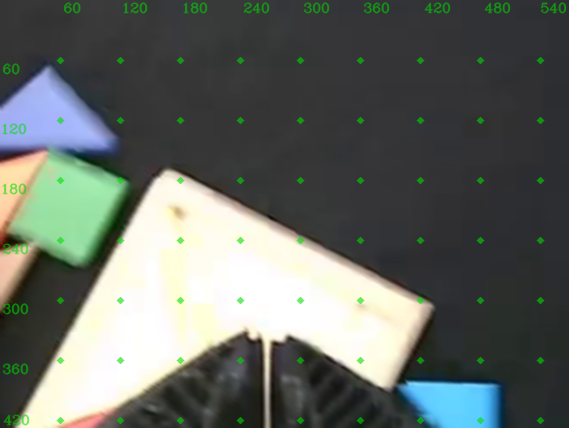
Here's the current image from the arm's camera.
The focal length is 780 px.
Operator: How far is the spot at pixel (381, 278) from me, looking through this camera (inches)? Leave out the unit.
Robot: 12.4
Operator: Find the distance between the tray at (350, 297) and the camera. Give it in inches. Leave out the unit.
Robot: 12.2
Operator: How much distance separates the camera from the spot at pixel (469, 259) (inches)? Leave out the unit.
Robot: 12.4
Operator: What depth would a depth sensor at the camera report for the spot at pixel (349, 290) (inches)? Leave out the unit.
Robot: 12.2
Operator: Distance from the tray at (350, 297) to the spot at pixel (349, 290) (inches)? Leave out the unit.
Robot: 0.1
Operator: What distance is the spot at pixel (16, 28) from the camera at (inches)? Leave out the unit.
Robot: 13.6
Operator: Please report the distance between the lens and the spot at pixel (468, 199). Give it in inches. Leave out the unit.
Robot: 12.6
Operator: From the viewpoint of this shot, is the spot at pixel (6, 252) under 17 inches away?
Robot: Yes
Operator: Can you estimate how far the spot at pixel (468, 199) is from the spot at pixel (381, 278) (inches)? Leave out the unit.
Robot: 1.9
